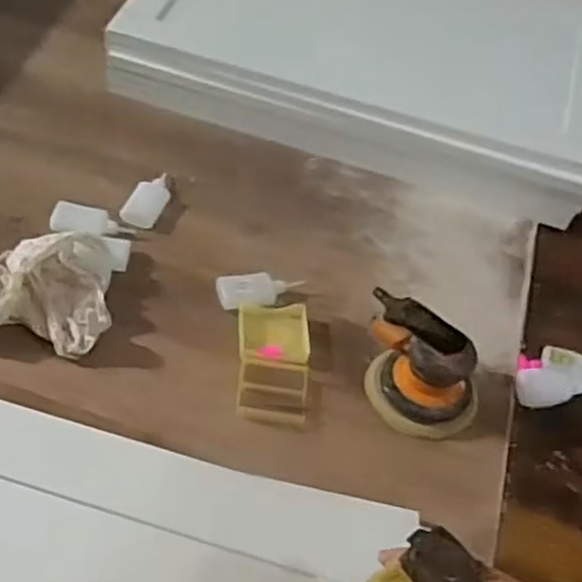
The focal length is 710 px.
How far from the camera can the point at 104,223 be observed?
87.2 cm

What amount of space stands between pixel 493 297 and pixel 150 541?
1.819 ft

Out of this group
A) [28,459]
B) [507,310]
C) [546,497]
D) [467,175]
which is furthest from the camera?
[467,175]

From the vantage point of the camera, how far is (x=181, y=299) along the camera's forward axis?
0.849 meters

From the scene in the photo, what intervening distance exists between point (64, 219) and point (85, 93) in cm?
29.9

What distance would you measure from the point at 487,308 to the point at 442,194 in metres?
0.188

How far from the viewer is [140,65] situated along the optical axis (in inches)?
41.18

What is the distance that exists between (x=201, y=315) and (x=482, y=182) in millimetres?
436

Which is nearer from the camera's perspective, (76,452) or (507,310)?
(76,452)

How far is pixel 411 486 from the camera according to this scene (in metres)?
0.735

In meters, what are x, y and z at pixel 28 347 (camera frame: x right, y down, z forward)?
(-0.290, 0.060, 0.753)

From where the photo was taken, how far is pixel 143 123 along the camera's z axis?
1055 mm

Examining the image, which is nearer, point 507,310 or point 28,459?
point 28,459

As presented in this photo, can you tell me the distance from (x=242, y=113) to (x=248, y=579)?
0.700 m

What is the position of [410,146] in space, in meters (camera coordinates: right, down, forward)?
(0.150, -0.181, 1.038)

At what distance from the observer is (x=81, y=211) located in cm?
87.8

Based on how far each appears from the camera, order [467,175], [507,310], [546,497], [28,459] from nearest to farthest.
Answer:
[28,459], [546,497], [507,310], [467,175]

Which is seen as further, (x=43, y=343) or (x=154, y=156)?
(x=154, y=156)

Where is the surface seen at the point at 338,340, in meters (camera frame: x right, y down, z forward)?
(0.052, 0.061, 0.851)

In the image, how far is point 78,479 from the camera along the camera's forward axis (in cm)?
58.5

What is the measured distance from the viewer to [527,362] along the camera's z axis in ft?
2.826

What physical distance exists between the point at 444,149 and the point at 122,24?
1.522 ft

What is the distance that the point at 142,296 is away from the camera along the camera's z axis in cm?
82.8
